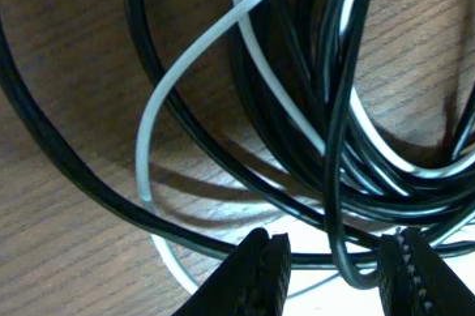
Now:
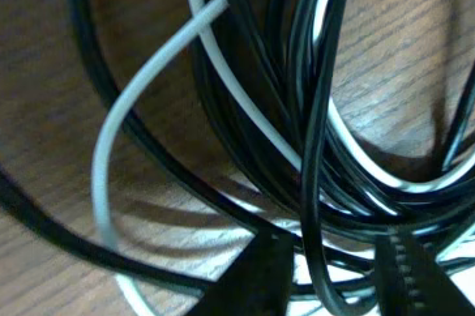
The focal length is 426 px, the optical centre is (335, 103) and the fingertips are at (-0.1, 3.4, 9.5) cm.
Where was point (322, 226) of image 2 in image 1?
[341, 205]
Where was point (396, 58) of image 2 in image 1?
[412, 52]
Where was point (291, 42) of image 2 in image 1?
[321, 35]
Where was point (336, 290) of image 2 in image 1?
[351, 261]
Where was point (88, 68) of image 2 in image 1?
[137, 49]
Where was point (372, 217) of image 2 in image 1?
[386, 197]
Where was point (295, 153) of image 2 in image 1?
[320, 137]
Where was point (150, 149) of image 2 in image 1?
[188, 124]
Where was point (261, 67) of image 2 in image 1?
[294, 56]
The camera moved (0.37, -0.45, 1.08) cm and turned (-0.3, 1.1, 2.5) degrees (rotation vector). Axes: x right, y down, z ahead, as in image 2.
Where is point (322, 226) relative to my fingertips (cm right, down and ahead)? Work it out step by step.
Same point in image 1: (341, 205)
Lens distortion: small
Corrected for the turn = (341, 205) rotated by (0.3, -1.1, -2.5) degrees = (337, 202)
Disparity in y = 202 − 226 = -24 px
Pixels from centre = 202 − 103 = 99 px
Depth = (focal length × move down − pixels from centre × move ahead) ÷ disparity = (426 × (-0.45) − 99 × 1.08) ÷ (-24) = (-191.7 − 106.92) ÷ (-24) = -298.62 ÷ (-24) = 12.4 cm
Right of the camera = (x − centre x) × depth ÷ focal length = (322 − 335) × 12.4 ÷ 426 = -0.4 cm
Down from the camera = (y − centre y) × depth ÷ focal length = (226 − 103) × 12.4 ÷ 426 = 3.6 cm
Offset = (right, down, depth) − fingertips = (-0.4, 3.6, 12.4) − (-0.1, 3.4, 9.5) = (-0.3, 0.2, 2.9) cm
Between the fingers? no
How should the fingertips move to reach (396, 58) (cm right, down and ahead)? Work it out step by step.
Same point in image 1: (412, 52)
Lens distortion: small
Corrected for the turn = (412, 52) rotated by (0.3, -1.1, -2.5) degrees = (401, 47)
Disparity in y = 47 − 58 = -11 px
Pixels from centre = 47 − 103 = -56 px
Depth = (focal length × move down − pixels from centre × move ahead) ÷ disparity = (426 × (-0.45) − (-56) × 1.08) ÷ (-11) = (-191.7 − (-60.48)) ÷ (-11) = -131.22 ÷ (-11) = 11.9 cm
Right of the camera = (x − centre x) × depth ÷ focal length = (396 − 335) × 11.9 ÷ 426 = 1.7 cm
Down from the camera = (y − centre y) × depth ÷ focal length = (58 − 103) × 11.9 ÷ 426 = -1.3 cm
Offset = (right, down, depth) − fingertips = (1.7, -1.3, 11.9) − (-0.1, 3.4, 9.5) = (1.8, -4.7, 2.4) cm
Between the fingers? no
